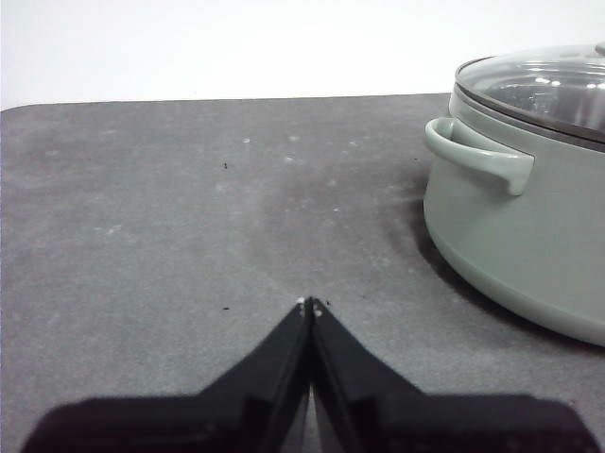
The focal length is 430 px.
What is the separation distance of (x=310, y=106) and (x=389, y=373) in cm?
67.9

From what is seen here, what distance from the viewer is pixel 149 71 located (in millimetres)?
708

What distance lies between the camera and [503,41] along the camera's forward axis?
78.3 centimetres

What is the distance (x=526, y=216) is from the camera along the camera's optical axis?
0.251 metres

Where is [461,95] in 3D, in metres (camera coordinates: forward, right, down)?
(0.289, 0.102, -0.088)

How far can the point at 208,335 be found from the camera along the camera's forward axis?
0.283m

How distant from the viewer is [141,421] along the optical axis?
0.174ft

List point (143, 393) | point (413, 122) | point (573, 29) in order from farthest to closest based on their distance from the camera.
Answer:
point (573, 29), point (413, 122), point (143, 393)

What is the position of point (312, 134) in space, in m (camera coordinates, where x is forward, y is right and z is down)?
(0.609, 0.004, -0.132)

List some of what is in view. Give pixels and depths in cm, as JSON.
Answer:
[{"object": "pot", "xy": [511, 246], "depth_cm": 26.3}]

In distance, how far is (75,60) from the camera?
681mm

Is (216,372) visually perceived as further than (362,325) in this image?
No

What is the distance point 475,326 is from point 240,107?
1.785 ft

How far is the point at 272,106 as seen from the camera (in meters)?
0.720

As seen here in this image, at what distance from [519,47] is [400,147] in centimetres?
41.4

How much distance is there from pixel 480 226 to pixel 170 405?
0.257 metres

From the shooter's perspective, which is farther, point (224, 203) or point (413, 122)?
point (413, 122)

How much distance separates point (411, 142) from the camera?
0.585m
